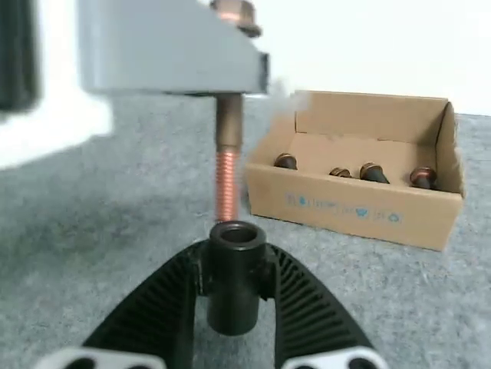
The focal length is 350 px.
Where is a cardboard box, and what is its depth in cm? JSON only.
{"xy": [403, 134], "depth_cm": 36.3}
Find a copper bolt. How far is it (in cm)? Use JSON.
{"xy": [423, 177], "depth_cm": 29.8}
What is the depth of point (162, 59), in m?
0.071
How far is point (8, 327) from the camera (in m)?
0.232
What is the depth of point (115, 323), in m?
0.083
